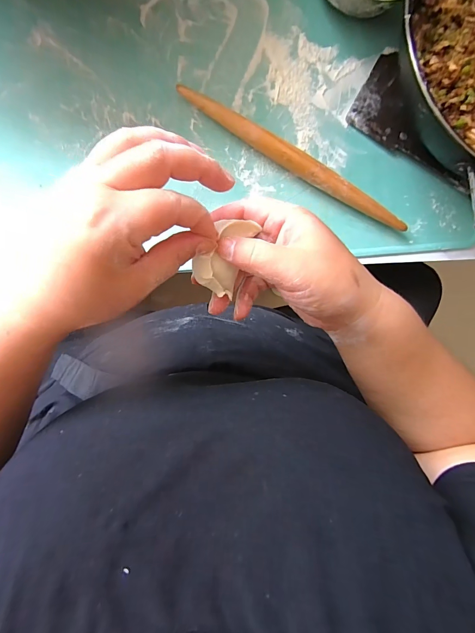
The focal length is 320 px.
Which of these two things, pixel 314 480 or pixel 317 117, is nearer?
pixel 314 480

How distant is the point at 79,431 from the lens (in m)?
0.197

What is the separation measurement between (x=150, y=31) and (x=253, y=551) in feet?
1.706

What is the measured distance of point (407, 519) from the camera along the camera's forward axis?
0.166 metres

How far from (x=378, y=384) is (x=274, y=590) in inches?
6.41

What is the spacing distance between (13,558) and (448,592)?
0.658ft

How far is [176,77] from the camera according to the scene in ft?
1.267

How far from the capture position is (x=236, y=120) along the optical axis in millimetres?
378

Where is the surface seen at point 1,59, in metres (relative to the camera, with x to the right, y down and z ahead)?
(-0.266, -0.290, 0.361)

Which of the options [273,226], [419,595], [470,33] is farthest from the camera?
[470,33]

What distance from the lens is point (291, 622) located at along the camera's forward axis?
139 millimetres

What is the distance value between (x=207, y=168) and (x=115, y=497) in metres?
0.181

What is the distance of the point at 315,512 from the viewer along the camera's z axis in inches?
6.49

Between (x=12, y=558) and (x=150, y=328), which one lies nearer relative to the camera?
(x=12, y=558)

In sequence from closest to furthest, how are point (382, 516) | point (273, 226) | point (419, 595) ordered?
point (419, 595) < point (382, 516) < point (273, 226)

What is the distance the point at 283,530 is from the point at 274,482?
2.2cm

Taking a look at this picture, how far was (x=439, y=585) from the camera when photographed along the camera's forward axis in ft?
0.476

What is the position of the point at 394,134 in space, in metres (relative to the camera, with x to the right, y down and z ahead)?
(0.206, -0.240, 0.421)

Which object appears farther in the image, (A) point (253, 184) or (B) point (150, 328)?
(A) point (253, 184)

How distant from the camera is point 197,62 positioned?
388 millimetres

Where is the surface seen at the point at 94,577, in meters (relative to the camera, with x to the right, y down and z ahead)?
(-0.065, 0.118, 0.145)

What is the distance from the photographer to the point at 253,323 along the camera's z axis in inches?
14.74

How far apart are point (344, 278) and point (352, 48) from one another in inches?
15.91
